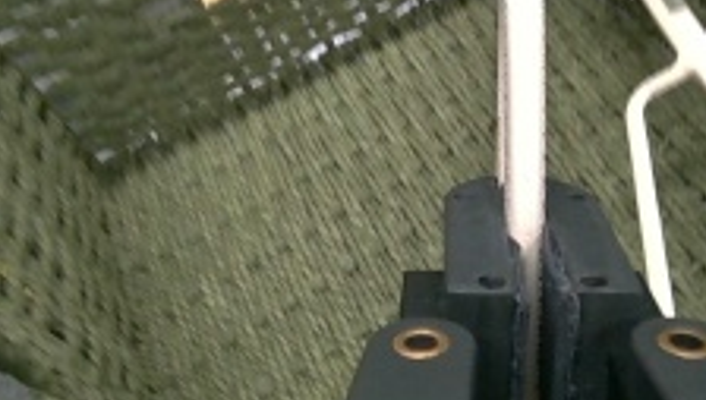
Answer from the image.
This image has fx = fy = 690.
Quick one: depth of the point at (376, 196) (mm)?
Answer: About 284 mm.
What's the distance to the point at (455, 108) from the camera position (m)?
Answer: About 0.298 m.
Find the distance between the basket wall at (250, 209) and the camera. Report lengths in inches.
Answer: About 11.8 in.
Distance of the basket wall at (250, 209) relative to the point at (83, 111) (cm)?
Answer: About 8.3 cm.
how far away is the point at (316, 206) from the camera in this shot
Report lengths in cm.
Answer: About 29.1 cm.
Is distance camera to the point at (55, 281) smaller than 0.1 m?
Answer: No.
